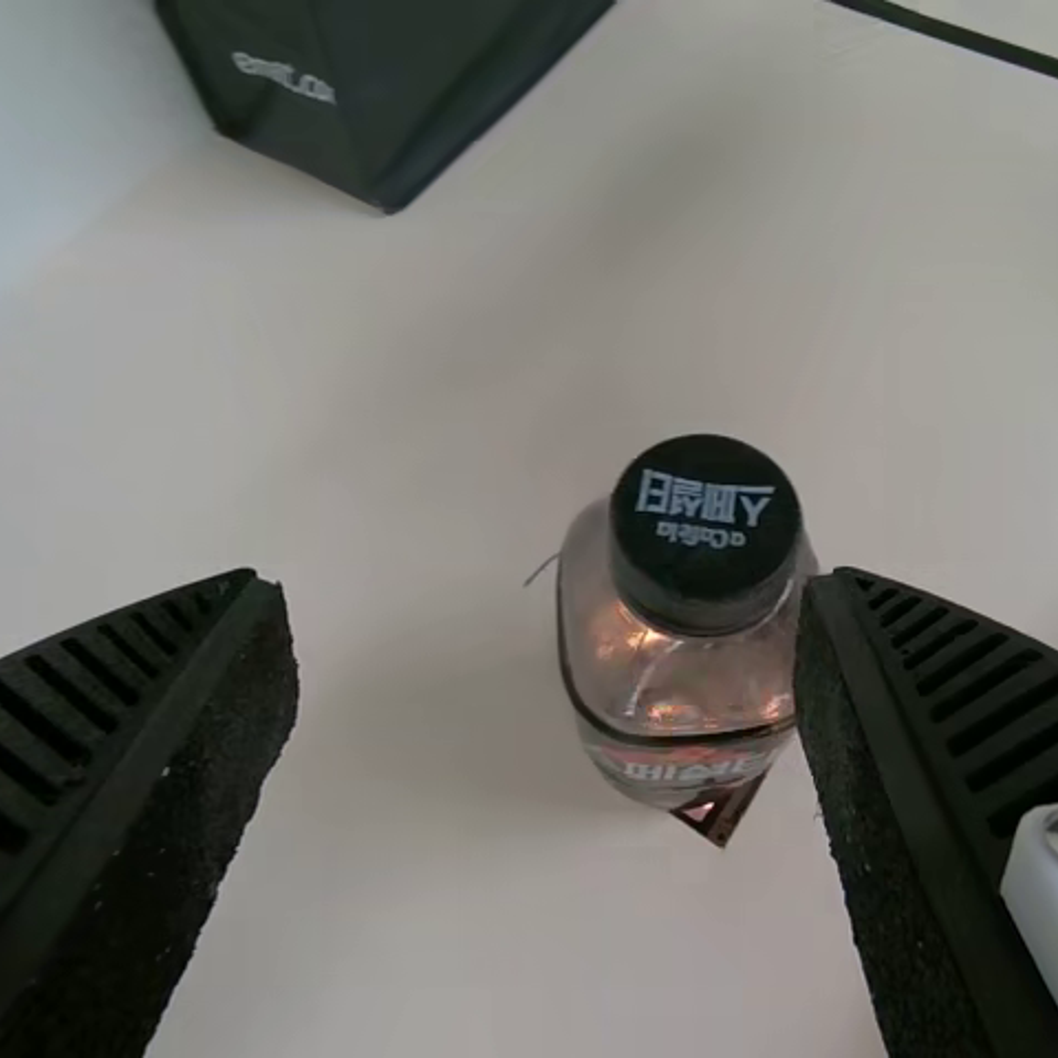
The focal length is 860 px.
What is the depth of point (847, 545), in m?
0.35
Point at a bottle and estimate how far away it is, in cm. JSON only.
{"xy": [682, 571], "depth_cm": 16.6}
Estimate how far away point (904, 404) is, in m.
0.38
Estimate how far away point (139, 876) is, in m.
0.08
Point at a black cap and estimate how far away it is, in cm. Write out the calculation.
Position in the image: (706, 516)
Edges: (706, 435), (706, 633)
Size in pixels = 633 − 435 = 198 px
Actual size ≈ 4.1 cm
Distance = focal length × actual size ÷ size in pixels = 860 × 4.1 ÷ 198 = 17.8 cm
